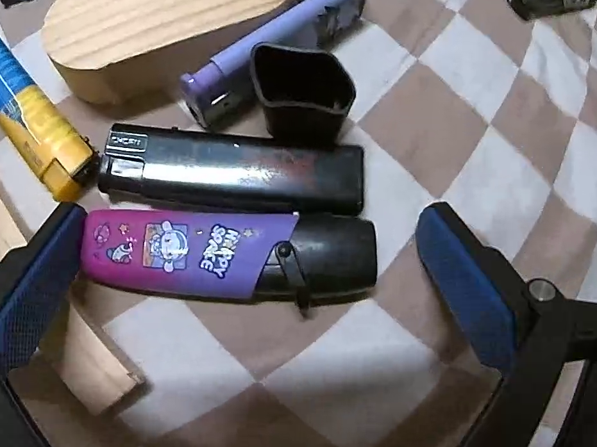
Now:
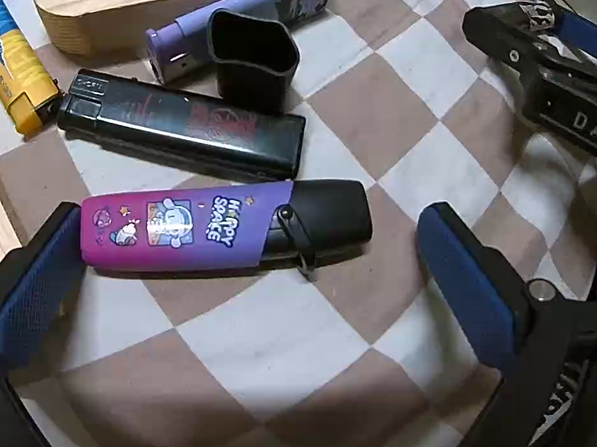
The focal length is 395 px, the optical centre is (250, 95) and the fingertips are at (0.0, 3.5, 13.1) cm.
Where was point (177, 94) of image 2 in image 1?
[225, 140]
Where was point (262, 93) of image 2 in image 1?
[317, 129]
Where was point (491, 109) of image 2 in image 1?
[534, 104]
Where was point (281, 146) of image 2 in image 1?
[344, 183]
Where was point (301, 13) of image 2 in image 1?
[338, 28]
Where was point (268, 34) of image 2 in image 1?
[318, 67]
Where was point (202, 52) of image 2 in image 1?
[244, 89]
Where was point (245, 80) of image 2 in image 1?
[299, 120]
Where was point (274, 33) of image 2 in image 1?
[325, 66]
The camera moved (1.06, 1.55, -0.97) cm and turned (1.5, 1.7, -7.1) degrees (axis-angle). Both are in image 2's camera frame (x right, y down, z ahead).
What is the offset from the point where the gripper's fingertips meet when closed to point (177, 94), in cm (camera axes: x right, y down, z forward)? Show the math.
In image 1: (225, 140)
Lens distortion: small
Corrected for the turn = (225, 140) rotated by (-1.5, -1.7, 7.1) degrees = (207, 146)
Parallax in y = 146 - 94 = 52 px
Pixels from centre = 146 - 95 = 51 px
Depth = (focal length * move down - pixels from centre * move ahead) / parallax = (395 * 1.55 - 51 * (-0.97)) / 52 = (612.25 - (-49.47)) / 52 = 661.72 / 52 = 12.7 cm
Right of the camera = (x - centre x) * depth / focal length = (177 - 250) * 12.7 / 395 = -2.3 cm
Down from the camera = (y - centre y) * depth / focal length = (94 - 95) * 12.7 / 395 = 0.0 cm
From the fingertips = (right, down, depth) - fingertips = (-2.3, 0.0, 12.7) - (0.0, 3.5, 13.1) = (-2.3, -3.5, -0.4) cm
Between the fingers? no
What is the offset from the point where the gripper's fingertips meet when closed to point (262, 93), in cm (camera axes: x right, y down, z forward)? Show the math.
In image 1: (317, 129)
Lens distortion: small
Corrected for the turn = (317, 129) rotated by (-1.5, -1.7, 7.1) degrees = (300, 147)
Parallax in y = 147 - 93 = 54 px
Pixels from centre = 147 - 95 = 52 px
Depth = (focal length * move down - pixels from centre * move ahead) / parallax = (395 * 1.55 - 52 * (-0.97)) / 54 = (612.25 - (-50.44)) / 54 = 662.69 / 54 = 12.3 cm
Right of the camera = (x - centre x) * depth / focal length = (262 - 250) * 12.3 / 395 = 0.4 cm
Down from the camera = (y - centre y) * depth / focal length = (93 - 95) * 12.3 / 395 = -0.1 cm
From the fingertips = (right, down, depth) - fingertips = (0.4, -0.1, 12.3) - (0.0, 3.5, 13.1) = (0.4, -3.6, -0.8) cm
Between the fingers? no
